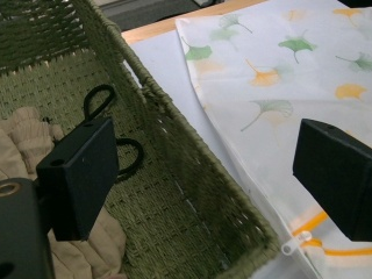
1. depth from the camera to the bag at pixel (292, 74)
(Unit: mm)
Looks like 379 mm.
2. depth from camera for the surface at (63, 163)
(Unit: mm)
The surface at (63, 163) sits about 72 mm away.
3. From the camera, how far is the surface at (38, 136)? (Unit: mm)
About 253 mm.
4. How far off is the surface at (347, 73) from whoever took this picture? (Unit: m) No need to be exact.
About 0.39 m from the camera.
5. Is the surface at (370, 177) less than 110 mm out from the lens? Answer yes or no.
Yes
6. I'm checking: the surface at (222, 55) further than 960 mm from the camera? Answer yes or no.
No
